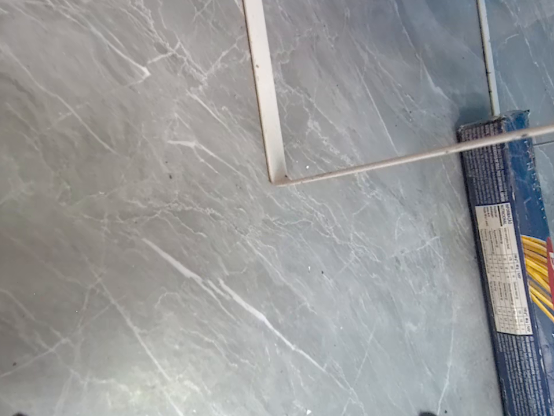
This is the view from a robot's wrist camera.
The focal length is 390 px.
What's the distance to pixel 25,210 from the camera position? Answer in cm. 12.7 centimetres
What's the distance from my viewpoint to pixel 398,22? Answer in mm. 301 millimetres
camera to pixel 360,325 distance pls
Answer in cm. 24.5 centimetres
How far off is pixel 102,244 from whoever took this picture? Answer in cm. 14.4 centimetres
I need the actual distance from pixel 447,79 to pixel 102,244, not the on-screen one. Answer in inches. 12.1 inches
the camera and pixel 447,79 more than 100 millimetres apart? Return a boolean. True
